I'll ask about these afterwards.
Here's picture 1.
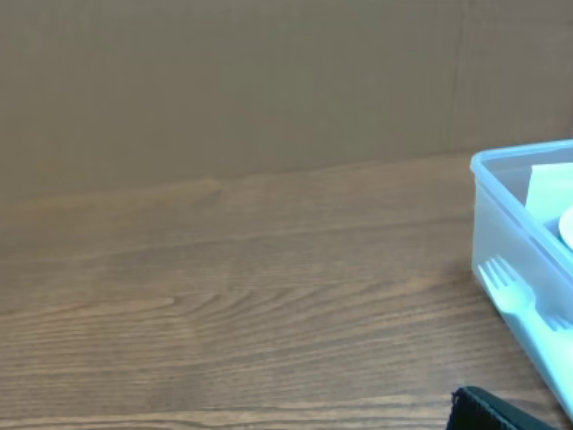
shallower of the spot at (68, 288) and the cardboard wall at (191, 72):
The spot at (68, 288).
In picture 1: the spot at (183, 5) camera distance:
0.515 metres.
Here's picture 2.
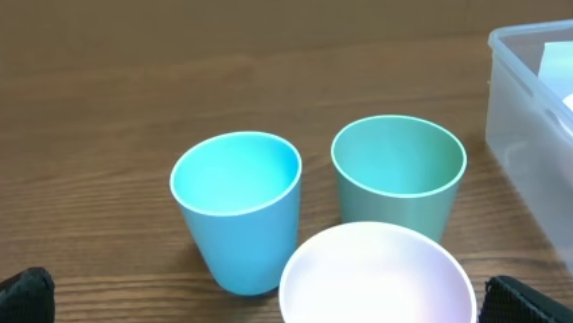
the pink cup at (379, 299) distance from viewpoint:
0.227 metres.
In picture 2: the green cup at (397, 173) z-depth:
0.302 metres.
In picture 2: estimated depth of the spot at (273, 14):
0.559 metres.
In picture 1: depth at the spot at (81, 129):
0.569 metres.
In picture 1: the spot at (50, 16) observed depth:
0.506 metres.
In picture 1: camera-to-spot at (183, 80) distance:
0.552 metres.
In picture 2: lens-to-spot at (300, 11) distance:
0.559 metres.
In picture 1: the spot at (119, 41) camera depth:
0.525 metres.
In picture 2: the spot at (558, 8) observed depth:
0.569 metres.
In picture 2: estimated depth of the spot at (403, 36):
0.585 metres.
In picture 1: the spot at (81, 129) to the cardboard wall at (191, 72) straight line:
0.157 metres.
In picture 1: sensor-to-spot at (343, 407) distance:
0.295 metres.
